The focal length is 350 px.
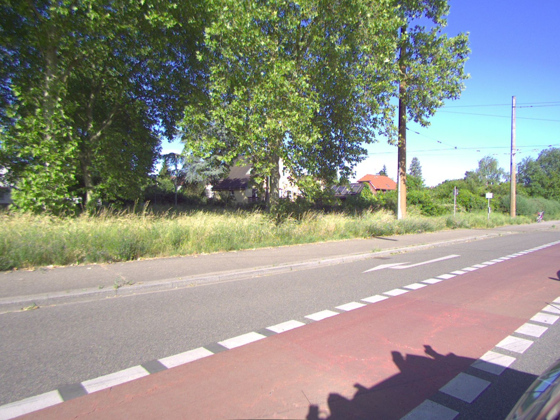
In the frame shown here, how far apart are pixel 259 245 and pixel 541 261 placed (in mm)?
7801

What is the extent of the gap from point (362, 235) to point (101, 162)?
15.6 meters

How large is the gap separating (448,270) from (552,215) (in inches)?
1473

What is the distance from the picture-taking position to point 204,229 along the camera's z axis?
10464mm

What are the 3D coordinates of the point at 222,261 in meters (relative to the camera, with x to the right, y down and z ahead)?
(-1.41, 1.20, 8.45)

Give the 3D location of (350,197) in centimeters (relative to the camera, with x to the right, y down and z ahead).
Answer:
(735, -127, 3663)

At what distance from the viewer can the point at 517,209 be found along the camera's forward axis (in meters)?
30.0

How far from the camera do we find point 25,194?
449 inches

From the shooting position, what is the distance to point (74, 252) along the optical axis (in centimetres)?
779

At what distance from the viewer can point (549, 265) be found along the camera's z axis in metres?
9.06

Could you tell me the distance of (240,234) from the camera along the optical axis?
10.6m

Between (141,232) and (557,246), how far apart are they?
14.5 meters

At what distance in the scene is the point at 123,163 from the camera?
1968 cm

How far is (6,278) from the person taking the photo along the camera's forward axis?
6.27 metres

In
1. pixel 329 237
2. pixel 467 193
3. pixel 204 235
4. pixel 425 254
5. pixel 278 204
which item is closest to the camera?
pixel 204 235

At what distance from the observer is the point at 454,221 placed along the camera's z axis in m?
20.4

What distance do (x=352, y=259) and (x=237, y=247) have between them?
3329mm

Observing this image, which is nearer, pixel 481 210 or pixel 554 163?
pixel 481 210

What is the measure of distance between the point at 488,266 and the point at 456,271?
4.13 ft

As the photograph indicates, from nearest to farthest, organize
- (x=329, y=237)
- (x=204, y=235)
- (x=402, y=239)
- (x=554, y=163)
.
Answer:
1. (x=204, y=235)
2. (x=329, y=237)
3. (x=402, y=239)
4. (x=554, y=163)

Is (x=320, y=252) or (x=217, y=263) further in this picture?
(x=320, y=252)

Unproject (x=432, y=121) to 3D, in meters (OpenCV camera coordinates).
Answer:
(6.64, -3.70, 15.33)

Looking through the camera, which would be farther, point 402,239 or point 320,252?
point 402,239
